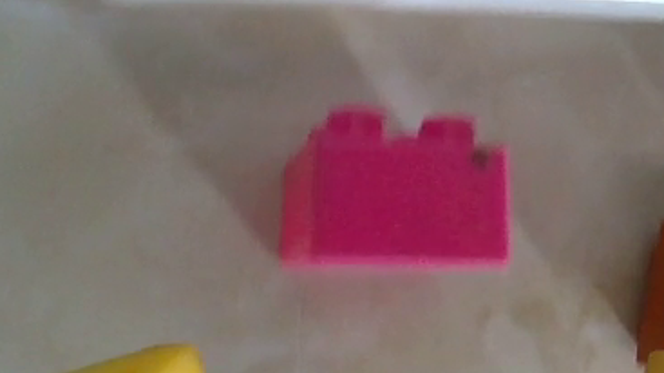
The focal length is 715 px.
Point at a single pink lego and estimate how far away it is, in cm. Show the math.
Pixel: (395, 192)
Endpoints: (394, 264), (398, 135)
Size in pixels = √((398 - 394)² + (264 - 135)²) = 129 px
Physical size ≈ 1.9 cm
Distance from the camera = focal length · physical size / size in pixels = 715 · 1.9 / 129 = 10.5 cm
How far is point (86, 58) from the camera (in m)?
0.126
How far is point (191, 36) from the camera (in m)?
0.133
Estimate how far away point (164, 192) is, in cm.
12.6
